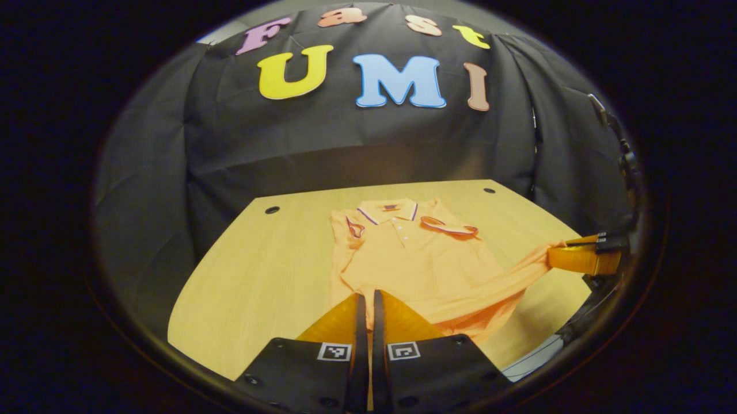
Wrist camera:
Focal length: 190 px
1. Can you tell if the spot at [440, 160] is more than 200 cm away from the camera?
Nope
